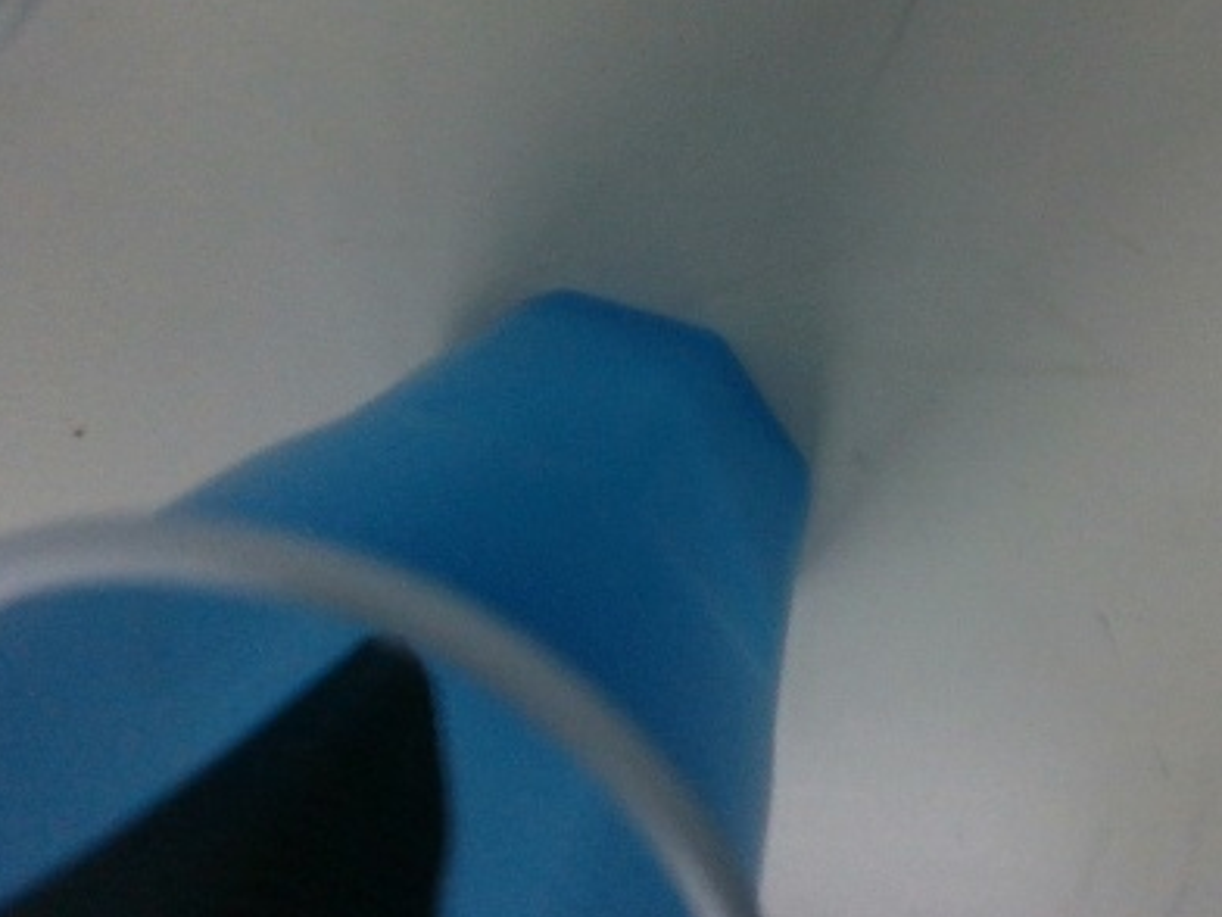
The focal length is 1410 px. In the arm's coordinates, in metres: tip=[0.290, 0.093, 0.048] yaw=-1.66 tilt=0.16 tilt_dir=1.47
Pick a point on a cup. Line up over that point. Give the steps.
Cup: pixel (528, 631)
Going straight down, the gripper lands at: (887, 549)
Error right in the picture ≈ -0.026 m
Error up in the picture ≈ 0.012 m, after correcting for the viewing angle (in raw pixels, the point is below the landing spot)
Picture right, in the arm's axes = (cos(yaw), sin(yaw)) = (cos(-1.66), sin(-1.66)) = (-0.089, -0.996)
Picture up, in the arm's axes = (-sin(yaw), cos(yaw)) = (0.996, -0.089)
Move = error right · picture right + error up · picture up = -0.026 · (-0.089, -0.996) + 0.012 · (0.996, -0.089) = (0.014, 0.025) m
Target = tip + move = (0.290, 0.093) + (0.014, 0.025) = (0.304, 0.118) m
Length of the move = √(0.014² + 0.025²) = 0.029 m
Lined up to begin with (within 0.02 m)? 0.029 ≥ 0.02, so no
